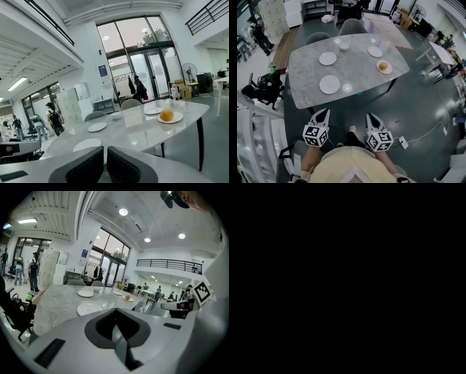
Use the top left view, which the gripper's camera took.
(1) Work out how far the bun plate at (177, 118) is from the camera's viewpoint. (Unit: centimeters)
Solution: 43.0 centimeters
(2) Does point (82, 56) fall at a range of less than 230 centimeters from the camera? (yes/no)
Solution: no
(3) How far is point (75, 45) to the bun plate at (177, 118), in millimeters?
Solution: 4490 millimeters
